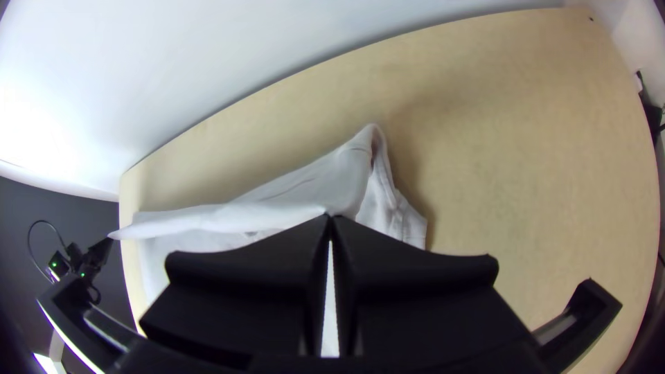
**How far is the surface at 445,36 away from the surface at 524,251 (inches)? Answer in JSON.**
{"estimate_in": 8}

**Would you say the surface at 445,36 lies more than 4.9 inches from where the camera is? Answer in JSON.**
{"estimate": true}

**Could you estimate how far the surface at 524,251 is from the camera (inches)? Answer in JSON.**
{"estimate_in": 5}

**Estimate the camera's range to the surface at 183,41. Give it in inches. Answer in JSON.**
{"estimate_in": 8}

**Less than 27 inches from the camera: is that where the surface at 198,194 is? Answer in JSON.**
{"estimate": true}

**What's the distance to the surface at 343,230 from the camera position (inches)? Answer in JSON.**
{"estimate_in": 3}

**Order the surface at 138,253 and the surface at 453,224 by distance to the camera: which is closest? Answer in JSON.**
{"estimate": "surface at 453,224"}

